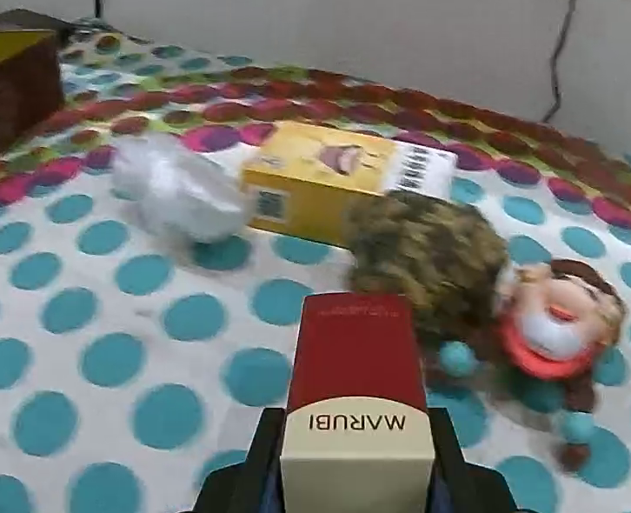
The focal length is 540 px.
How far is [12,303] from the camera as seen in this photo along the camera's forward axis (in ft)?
0.641

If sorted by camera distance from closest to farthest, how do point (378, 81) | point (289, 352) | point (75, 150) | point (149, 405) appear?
point (149, 405)
point (289, 352)
point (75, 150)
point (378, 81)

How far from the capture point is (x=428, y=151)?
0.785ft

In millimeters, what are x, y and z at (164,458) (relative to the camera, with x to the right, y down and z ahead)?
(-46, 60, 149)

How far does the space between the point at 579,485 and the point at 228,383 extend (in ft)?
0.394

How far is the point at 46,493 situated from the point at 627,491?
0.602 ft

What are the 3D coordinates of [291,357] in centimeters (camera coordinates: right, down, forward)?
(-0.8, 3.5, 18.3)

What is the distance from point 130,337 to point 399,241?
0.101m

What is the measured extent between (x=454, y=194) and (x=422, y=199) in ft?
0.327

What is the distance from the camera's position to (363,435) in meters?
0.097

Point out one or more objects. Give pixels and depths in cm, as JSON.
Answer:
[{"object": "hedgehog doll", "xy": [479, 281], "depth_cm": 15.8}, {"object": "yellow carton", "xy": [340, 185], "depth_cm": 21.3}, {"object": "dotted cloth", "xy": [96, 359], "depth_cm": 17.7}, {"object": "crumpled white bag", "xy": [179, 194], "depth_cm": 20.0}]

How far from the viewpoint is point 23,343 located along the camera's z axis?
0.180m

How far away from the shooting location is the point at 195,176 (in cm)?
20.6

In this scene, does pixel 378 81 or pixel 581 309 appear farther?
pixel 378 81

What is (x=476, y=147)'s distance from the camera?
12.23 inches

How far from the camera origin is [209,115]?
0.325 metres

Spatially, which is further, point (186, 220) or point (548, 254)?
point (548, 254)

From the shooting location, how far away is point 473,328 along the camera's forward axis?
6.42 inches
